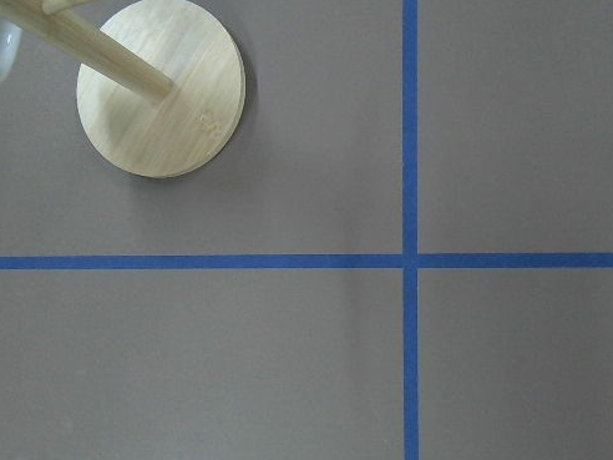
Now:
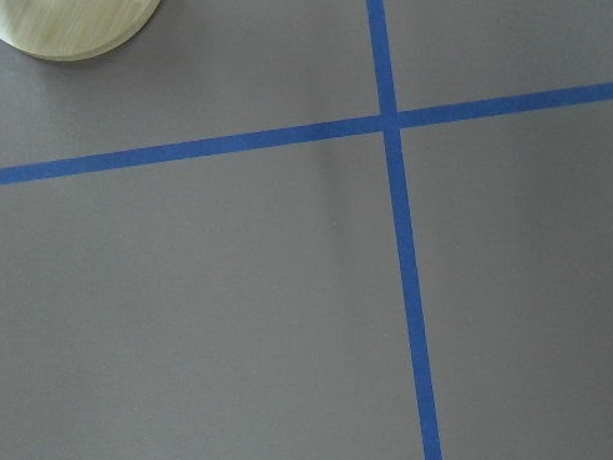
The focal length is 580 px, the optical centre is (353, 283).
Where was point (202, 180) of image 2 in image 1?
[249, 287]
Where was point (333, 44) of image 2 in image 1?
[370, 187]
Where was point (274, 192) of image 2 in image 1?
[307, 306]
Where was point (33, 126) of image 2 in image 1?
[120, 225]
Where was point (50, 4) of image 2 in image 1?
[144, 132]
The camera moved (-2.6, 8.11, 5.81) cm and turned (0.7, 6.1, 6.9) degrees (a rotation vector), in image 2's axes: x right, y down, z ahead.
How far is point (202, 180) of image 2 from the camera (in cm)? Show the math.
Match in image 1: (249, 287)
Lens distortion: small
With the camera's turn undone = (249, 287) rotated by (-0.7, -6.1, -6.9) degrees = (186, 311)
Shift in y = 311 - 180 = 131 px
Pixels from centre = 311 - 283 = 28 px
Depth = (focal length * move down - pixels from centre * move ahead) / shift = (580 * 8.11 - 28 * 5.81) / 131 = (4703.8 - 162.68) / 131 = 4541.12 / 131 = 34.7 cm
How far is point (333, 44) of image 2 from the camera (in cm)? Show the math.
Match in image 1: (370, 187)
Lens distortion: small
With the camera's turn undone = (370, 187) rotated by (-0.7, -6.1, -6.9) degrees = (297, 196)
Shift in y = 196 - 44 = 152 px
Pixels from centre = 196 - 283 = -87 px
Depth = (focal length * move down - pixels from centre * move ahead) / shift = (580 * 8.11 - (-87) * 5.81) / 152 = (4703.8 - (-505.47)) / 152 = 5209.27 / 152 = 34.3 cm
